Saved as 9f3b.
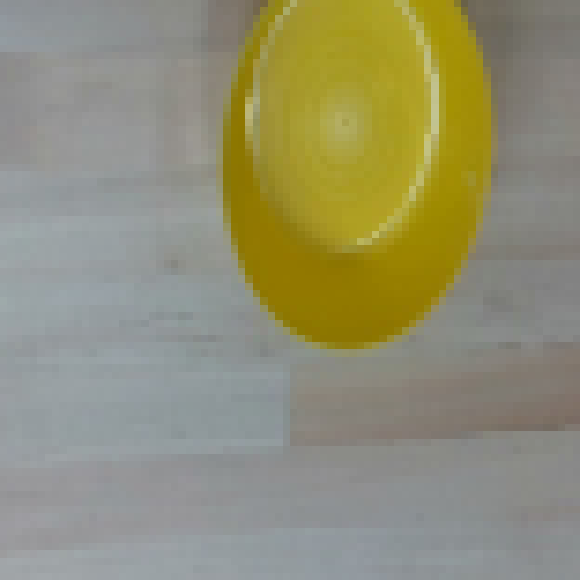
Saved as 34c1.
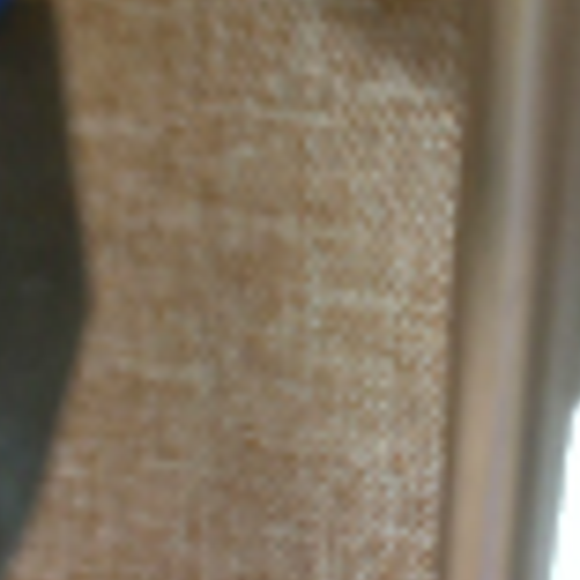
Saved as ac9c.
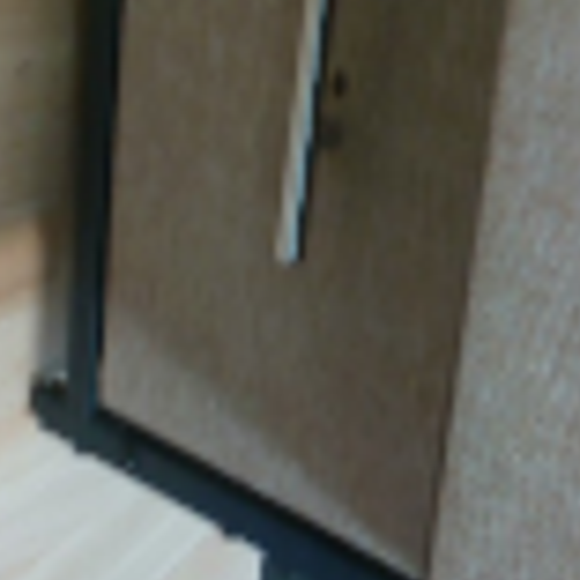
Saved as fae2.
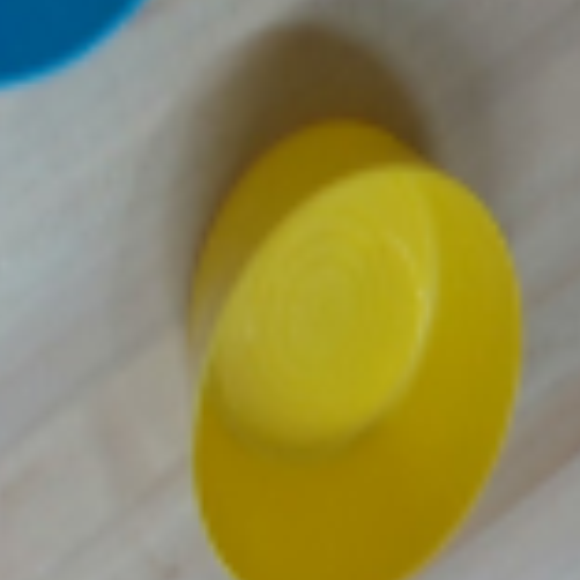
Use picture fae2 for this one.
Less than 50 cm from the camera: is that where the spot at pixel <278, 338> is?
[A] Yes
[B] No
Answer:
A
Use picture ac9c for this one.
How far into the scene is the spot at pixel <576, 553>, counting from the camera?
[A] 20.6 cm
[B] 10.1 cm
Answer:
A
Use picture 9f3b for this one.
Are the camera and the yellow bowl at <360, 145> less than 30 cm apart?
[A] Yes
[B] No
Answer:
B
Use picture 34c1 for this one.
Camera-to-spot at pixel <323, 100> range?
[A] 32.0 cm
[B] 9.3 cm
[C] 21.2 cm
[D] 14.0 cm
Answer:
B
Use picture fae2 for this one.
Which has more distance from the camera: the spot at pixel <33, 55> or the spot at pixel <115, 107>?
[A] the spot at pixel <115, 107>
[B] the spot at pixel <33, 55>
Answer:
A
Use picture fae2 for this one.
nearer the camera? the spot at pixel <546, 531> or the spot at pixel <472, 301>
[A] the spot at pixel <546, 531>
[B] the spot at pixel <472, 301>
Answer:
B
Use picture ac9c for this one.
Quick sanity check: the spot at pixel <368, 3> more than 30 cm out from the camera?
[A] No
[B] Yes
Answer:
B
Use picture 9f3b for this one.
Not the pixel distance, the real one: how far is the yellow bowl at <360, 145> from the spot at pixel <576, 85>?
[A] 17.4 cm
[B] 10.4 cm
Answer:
B
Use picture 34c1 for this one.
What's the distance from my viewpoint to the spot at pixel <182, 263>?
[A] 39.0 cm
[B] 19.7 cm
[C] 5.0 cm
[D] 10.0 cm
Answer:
D
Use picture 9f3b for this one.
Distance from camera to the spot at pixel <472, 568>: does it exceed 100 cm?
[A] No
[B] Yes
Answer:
A
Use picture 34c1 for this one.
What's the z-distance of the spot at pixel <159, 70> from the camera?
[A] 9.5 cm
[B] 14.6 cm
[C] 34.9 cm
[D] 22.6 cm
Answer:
A
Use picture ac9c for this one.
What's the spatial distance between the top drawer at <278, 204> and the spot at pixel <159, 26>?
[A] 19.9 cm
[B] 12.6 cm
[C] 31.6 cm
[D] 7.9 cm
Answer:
D
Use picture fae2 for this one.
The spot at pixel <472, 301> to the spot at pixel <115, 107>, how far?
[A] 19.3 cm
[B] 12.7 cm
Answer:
B
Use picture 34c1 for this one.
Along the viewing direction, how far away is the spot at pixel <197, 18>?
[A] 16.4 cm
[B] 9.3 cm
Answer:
B
